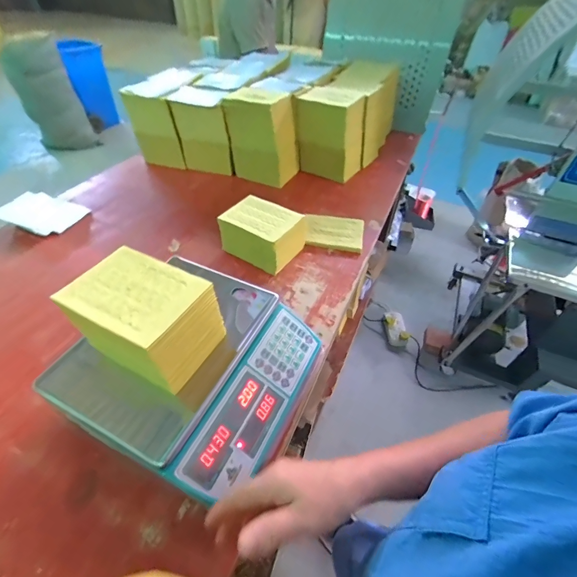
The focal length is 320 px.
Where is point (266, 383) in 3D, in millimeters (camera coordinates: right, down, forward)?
(-33, 143, 482)

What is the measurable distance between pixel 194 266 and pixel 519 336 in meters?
1.82

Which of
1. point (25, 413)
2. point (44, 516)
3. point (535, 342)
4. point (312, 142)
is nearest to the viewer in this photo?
point (44, 516)

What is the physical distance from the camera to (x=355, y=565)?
11.68 inches

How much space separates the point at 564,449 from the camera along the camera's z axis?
0.21 m

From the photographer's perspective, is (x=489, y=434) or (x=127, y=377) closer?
(x=489, y=434)

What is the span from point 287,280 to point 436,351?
1.04 m

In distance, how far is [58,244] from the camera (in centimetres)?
77.8

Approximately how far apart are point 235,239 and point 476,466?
58.9 centimetres

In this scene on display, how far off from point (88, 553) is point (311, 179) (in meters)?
0.94

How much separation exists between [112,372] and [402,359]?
4.565 feet

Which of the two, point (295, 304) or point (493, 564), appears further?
point (295, 304)

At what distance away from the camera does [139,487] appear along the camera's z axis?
0.43 meters

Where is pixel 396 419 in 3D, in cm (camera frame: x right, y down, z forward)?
(47.6, 57.8, 141.3)

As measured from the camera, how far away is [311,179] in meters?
0.98

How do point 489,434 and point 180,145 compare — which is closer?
point 489,434

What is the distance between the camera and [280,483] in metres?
0.30

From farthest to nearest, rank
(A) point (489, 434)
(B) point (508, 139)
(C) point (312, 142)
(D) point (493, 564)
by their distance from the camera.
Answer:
1. (B) point (508, 139)
2. (C) point (312, 142)
3. (A) point (489, 434)
4. (D) point (493, 564)

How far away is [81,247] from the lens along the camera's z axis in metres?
0.78

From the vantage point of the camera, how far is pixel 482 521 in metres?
0.21

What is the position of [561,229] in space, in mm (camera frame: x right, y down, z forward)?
(1103, -237, 1296)

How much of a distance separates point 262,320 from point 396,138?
1.01 metres

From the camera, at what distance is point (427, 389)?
1.50 meters
